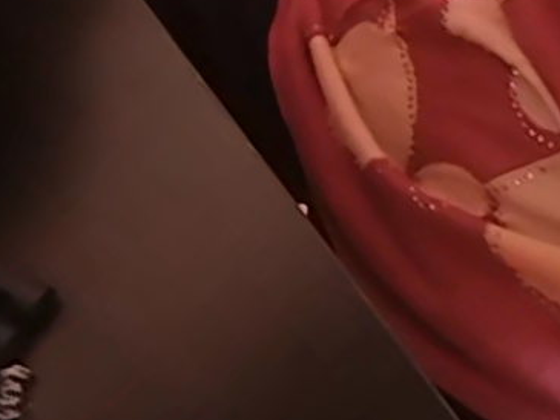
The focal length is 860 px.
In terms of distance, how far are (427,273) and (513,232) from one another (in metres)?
0.038

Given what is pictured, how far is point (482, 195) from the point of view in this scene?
0.295 m

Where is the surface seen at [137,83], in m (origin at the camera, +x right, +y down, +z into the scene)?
(-0.042, -0.038, 0.253)

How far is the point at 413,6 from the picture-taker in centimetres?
29.9

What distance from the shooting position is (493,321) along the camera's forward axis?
30.5 cm

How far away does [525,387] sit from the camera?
0.995 feet

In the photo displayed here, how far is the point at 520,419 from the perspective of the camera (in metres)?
0.308

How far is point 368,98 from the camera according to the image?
33.0 cm

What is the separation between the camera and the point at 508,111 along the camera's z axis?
0.936 ft

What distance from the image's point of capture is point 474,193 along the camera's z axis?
0.296 metres

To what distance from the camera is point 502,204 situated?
29.2 centimetres

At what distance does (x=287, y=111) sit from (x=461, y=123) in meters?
0.107

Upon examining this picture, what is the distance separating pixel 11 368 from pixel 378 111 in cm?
18.9

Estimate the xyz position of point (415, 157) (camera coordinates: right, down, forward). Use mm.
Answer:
(49, -20, 313)

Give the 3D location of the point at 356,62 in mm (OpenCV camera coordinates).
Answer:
(30, -59, 338)
